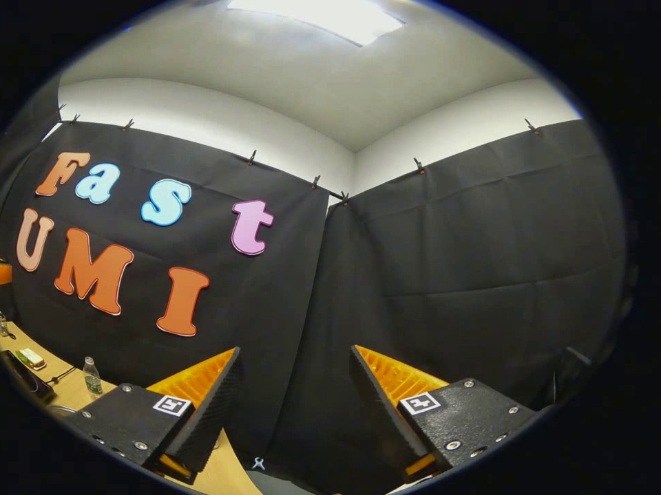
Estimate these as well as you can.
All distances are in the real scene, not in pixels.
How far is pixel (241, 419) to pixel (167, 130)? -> around 2.530 m
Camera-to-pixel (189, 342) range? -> around 0.689 m
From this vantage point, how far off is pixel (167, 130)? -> around 1.422 m
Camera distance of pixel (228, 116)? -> around 1.815 m
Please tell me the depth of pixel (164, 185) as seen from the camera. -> around 0.713 m
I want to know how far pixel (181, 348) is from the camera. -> around 0.663 m
